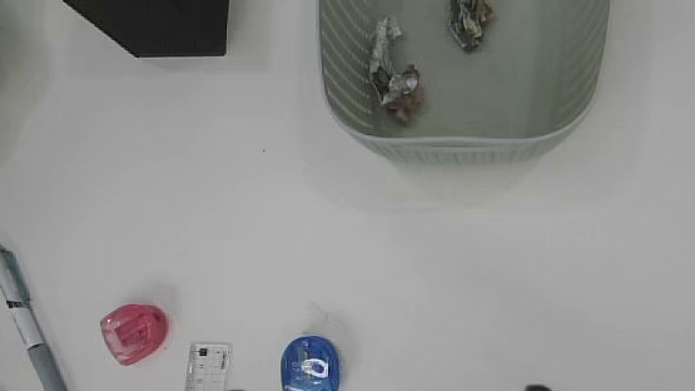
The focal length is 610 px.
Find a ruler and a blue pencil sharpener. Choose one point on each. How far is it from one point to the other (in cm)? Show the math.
Ruler: at (209, 357), depth ~ 43.1 cm
Blue pencil sharpener: at (309, 364), depth ~ 40.1 cm
Gap in the image plane ~ 7.4 cm
Depth gap = 43.1 - 40.1 = 3.0 cm
Distance = sqrt(gap in the image plane**2 + depth gap**2) = sqrt(7.4**2 + 3.0**2) = 8.0 cm
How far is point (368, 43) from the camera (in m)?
0.411
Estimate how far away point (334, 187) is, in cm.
42.8
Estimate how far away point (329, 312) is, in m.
0.420
